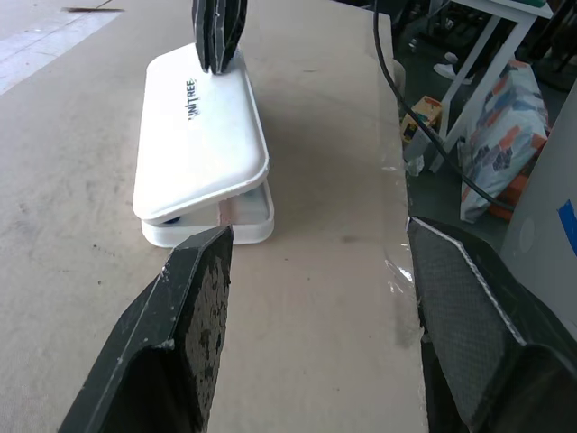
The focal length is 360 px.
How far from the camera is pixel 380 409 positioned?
0.573 feet

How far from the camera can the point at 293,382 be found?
176 millimetres

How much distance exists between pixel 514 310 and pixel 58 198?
0.250 m

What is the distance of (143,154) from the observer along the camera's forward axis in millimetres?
234

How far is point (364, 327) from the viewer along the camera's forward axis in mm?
204

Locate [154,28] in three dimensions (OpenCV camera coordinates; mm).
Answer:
(-159, -223, 416)

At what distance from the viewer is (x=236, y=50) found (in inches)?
10.49

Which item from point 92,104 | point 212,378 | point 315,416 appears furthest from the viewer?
point 92,104

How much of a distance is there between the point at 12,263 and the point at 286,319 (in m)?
0.151

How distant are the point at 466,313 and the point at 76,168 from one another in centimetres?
25.8

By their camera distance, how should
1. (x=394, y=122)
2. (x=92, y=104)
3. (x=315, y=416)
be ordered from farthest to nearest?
(x=394, y=122)
(x=92, y=104)
(x=315, y=416)

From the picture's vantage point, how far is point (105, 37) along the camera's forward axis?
15.05 inches

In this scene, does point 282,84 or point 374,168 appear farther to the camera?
point 282,84

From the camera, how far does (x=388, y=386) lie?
18.3 cm

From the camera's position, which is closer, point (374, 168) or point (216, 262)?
point (216, 262)

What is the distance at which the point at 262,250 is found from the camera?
8.96 inches

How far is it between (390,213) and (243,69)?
0.151 metres

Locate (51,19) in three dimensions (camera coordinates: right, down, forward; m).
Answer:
(-0.262, -0.219, 0.388)

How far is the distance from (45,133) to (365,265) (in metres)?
0.250

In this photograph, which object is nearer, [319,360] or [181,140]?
[319,360]

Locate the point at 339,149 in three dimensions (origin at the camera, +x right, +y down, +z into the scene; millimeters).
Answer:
(45, -61, 319)

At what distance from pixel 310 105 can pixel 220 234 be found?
0.970 feet

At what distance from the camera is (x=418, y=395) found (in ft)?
0.600
